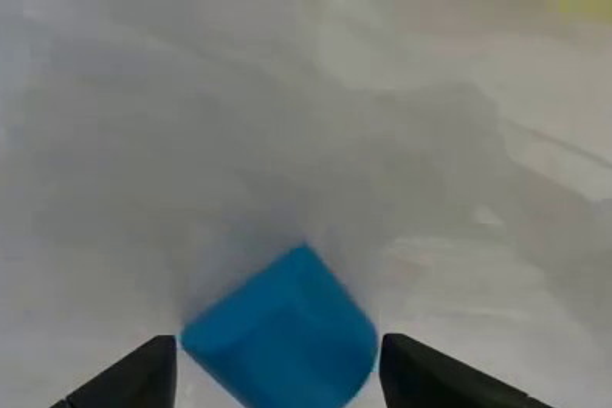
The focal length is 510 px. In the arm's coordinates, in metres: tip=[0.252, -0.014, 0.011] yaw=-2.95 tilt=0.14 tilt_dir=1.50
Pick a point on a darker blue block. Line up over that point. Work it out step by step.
Darker blue block: pixel (279, 356)
Going straight down, the gripper lands at: (292, 354)
Gap right in the image ≈ -0.003 m
Gap up in the image ≈ 0.000 m
Image right, in the arm's axes = (cos(yaw), sin(yaw)) = (cos(-2.95), sin(-2.95)) = (-0.982, -0.190)
Image up, in the arm's axes = (-sin(yaw), cos(yaw)) = (0.190, -0.982)
Move = gap right · image right + gap up · image up = -0.003 · (-0.982, -0.190) + 0.000 · (0.190, -0.982) = (0.003, 0.001) m
Target = tip + move = (0.252, -0.014) + (0.003, 0.001) = (0.255, -0.013) m
Distance to move = √(0.003² + 0.001²) = 0.003 m
Lined up already (within 0.02 m)? 0.003 < 0.02, so yes
